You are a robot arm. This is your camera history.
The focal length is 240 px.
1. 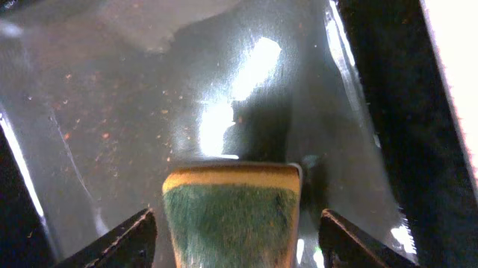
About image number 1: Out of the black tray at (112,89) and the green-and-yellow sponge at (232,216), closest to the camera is the green-and-yellow sponge.
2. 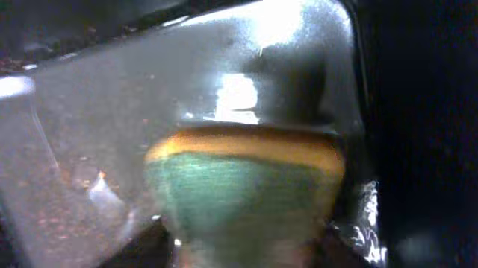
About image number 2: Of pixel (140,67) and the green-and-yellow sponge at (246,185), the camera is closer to the green-and-yellow sponge at (246,185).
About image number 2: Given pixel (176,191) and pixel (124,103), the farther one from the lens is pixel (124,103).
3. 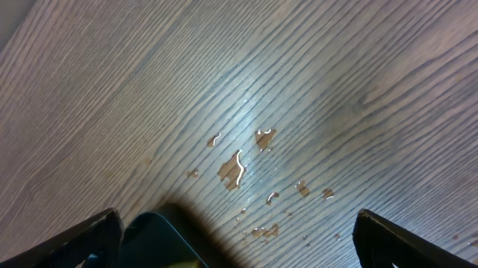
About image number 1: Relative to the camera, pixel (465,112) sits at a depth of 11.1 cm.
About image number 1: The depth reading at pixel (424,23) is 6.8 cm.
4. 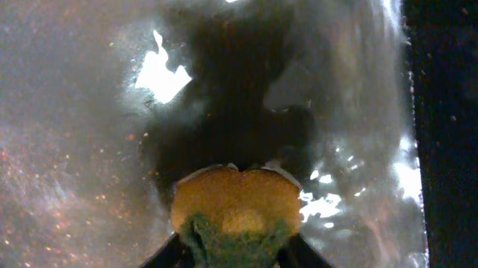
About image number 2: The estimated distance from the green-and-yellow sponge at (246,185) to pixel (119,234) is 7.7 cm.
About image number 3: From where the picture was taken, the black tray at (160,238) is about 30.0 cm away.
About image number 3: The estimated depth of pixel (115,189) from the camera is 31.3 cm.
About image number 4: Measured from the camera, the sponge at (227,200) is 7.8 cm away.
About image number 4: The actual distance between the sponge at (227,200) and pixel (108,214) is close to 5.1 cm.
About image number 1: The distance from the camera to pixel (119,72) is 11.9 cm.
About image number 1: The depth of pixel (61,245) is 12.8 cm.
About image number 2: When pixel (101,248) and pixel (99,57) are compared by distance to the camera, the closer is pixel (99,57).
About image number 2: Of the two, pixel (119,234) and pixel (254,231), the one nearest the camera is pixel (254,231).
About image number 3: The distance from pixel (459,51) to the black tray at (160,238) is 37.1 cm.
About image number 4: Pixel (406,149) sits 8.4 cm from the camera.
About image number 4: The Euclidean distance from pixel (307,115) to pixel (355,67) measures 2.1 cm.
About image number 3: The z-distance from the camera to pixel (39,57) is 32.1 cm.
